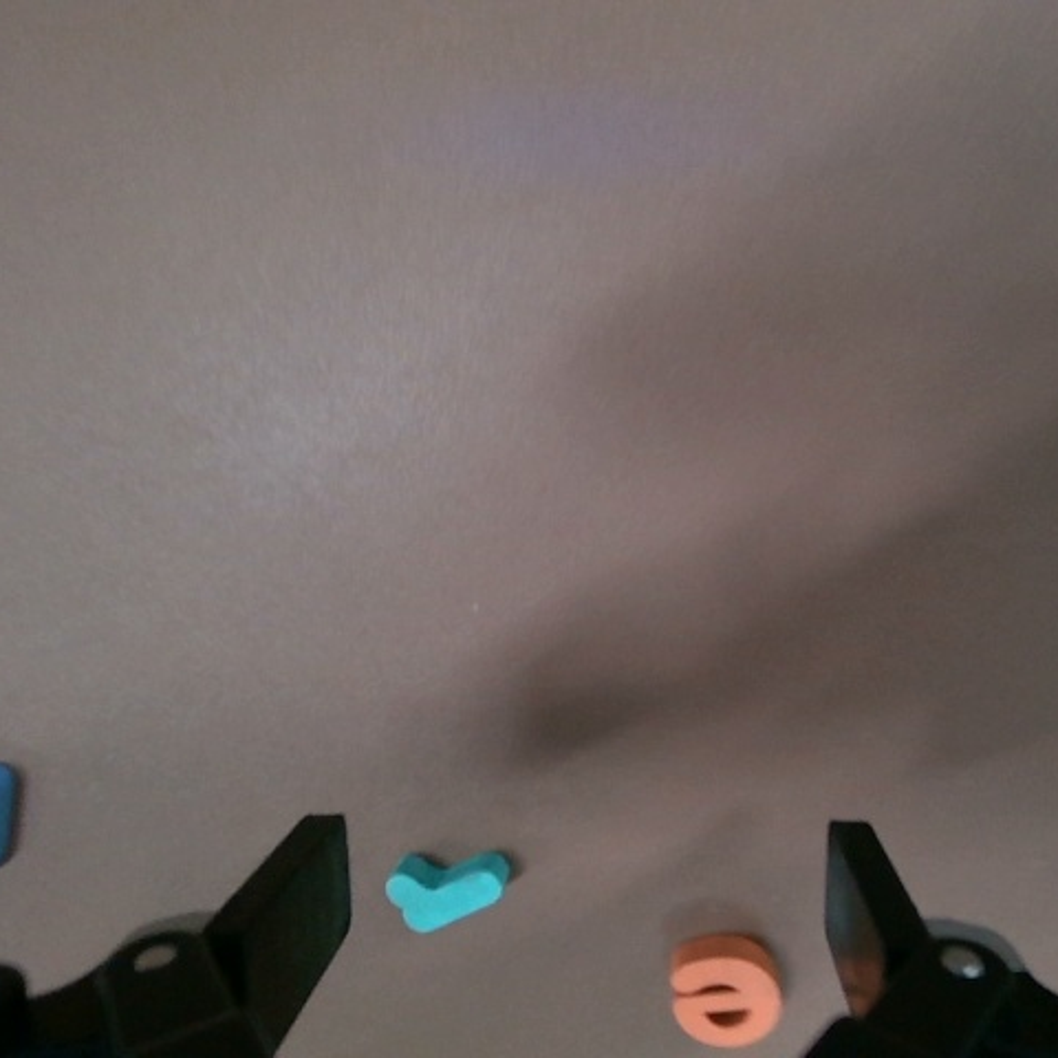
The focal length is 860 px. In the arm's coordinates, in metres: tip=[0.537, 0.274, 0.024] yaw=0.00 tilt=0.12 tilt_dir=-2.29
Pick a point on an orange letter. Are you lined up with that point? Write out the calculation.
Orange letter: pixel (721, 975)
Spot straight below the gripper: (612, 770)
Error right in the picture ≈ 0.025 m
Error up in the picture ≈ -0.049 m
Picture right, in the arm's axes = (cos(yaw), sin(yaw)) = (cos(0.00), sin(0.00)) = (1.000, 0.000)
Picture up, in the arm's axes = (-sin(yaw), cos(yaw)) = (0.000, 1.000)
Move = error right * picture right + error up * picture up = 0.025 * (1.000, 0.000) + (-0.049) * (0.000, 1.000) = (0.025, -0.049) m
Goal = tip + move = (0.537, 0.274) + (0.025, -0.049) = (0.562, 0.225) m
Length of the move = sqrt(0.025^2 + (-0.049)^2) = 0.055 m
Lined up (within 0.02 m)? 0.055 >= 0.02, so no
